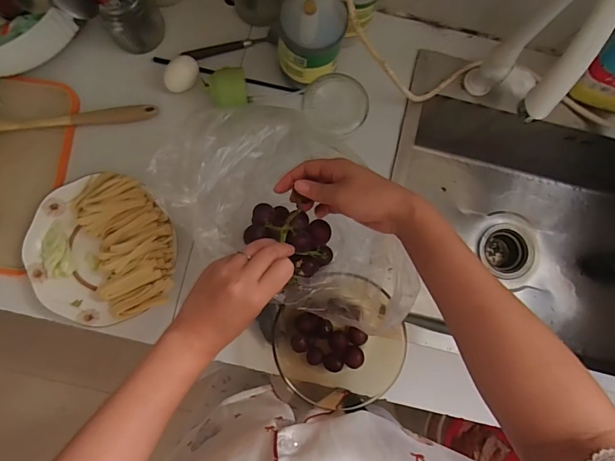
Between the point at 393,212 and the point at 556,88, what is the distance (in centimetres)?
17.3

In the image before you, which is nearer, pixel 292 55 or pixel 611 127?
pixel 292 55

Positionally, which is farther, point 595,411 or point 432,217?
point 432,217

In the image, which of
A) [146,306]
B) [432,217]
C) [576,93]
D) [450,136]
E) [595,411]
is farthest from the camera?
[450,136]

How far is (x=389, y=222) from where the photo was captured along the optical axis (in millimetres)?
385

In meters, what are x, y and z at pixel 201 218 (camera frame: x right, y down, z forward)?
(-0.119, -0.014, 0.437)

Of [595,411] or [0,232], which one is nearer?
[595,411]

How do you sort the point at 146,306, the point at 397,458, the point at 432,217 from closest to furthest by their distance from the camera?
the point at 397,458
the point at 432,217
the point at 146,306

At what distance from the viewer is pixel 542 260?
2.556 ft

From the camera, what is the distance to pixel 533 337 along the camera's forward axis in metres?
0.306

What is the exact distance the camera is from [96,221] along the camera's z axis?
519mm

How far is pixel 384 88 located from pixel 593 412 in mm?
479

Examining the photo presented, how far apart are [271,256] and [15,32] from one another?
17.63 inches

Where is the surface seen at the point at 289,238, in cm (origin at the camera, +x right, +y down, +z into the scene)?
(-2.0, 0.9, 43.1)

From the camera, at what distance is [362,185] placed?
388 millimetres

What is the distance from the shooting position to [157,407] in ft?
1.076

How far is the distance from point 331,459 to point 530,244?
2.216 ft

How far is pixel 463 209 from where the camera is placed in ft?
2.544

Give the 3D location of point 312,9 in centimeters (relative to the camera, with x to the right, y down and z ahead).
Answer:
(0.6, -24.1, 42.6)

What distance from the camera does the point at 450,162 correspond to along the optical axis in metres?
0.770

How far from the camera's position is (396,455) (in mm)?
244

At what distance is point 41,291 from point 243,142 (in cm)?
37.5

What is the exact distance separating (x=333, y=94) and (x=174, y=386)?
35.3cm
